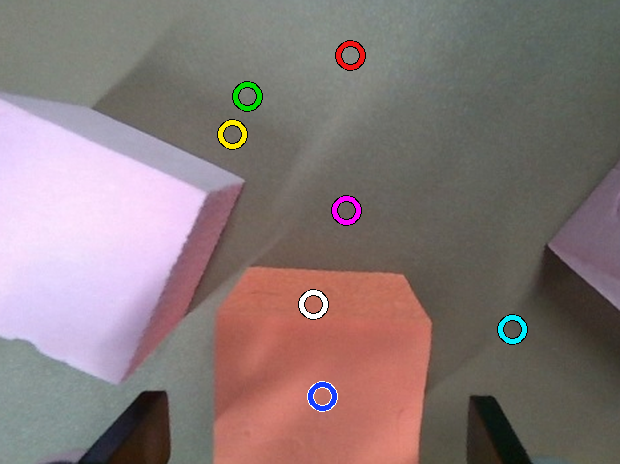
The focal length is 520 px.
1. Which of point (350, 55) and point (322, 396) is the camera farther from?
Given point (350, 55) and point (322, 396), the farther one from the lens is point (350, 55).
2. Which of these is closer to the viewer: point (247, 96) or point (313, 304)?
Weighing point (247, 96) against point (313, 304) for camera distance, the nearer is point (313, 304).
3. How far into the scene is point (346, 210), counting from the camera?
From the viewpoint of this photo, point (346, 210) is 195 mm away.
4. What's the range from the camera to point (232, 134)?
Relative to the camera, point (232, 134) sits at a depth of 192 mm.
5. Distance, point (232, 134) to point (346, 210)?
Going straight from point (232, 134) to point (346, 210) covers 51 mm.
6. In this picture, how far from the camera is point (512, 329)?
From where the picture was taken, point (512, 329) is about 199 mm away.
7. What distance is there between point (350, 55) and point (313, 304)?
Between point (350, 55) and point (313, 304), the distance is 92 mm.
